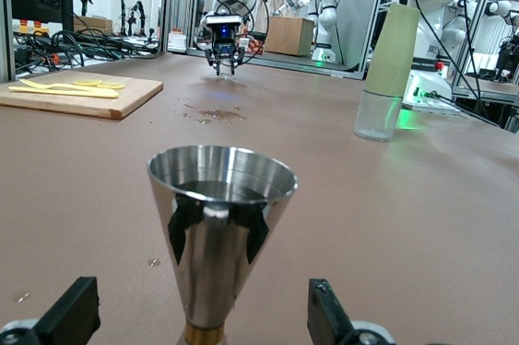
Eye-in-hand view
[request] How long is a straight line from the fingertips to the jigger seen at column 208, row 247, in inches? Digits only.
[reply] 3
